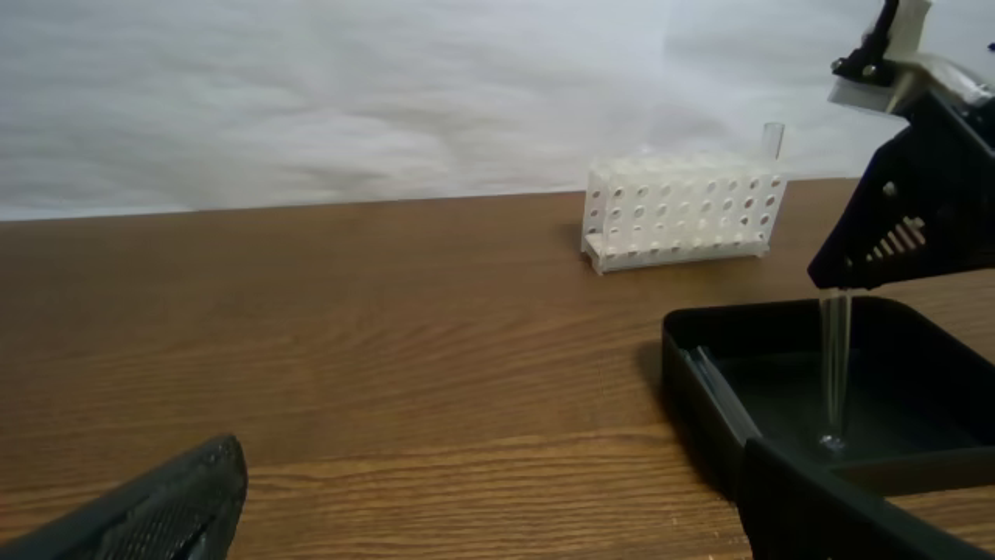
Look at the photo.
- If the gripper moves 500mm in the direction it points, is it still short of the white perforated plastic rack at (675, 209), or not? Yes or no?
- no
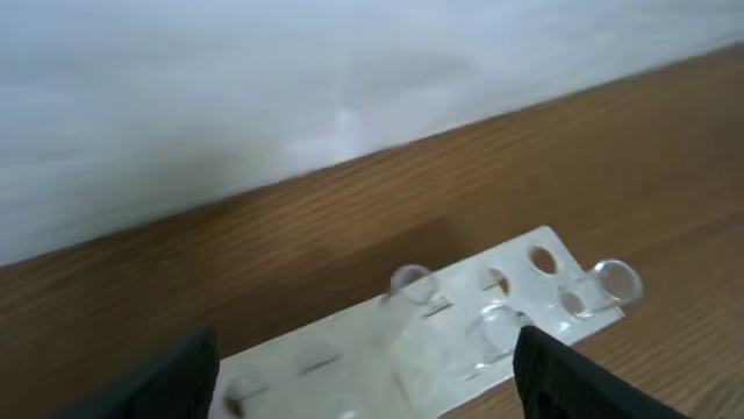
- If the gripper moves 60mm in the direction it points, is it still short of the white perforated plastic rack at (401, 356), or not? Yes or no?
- no
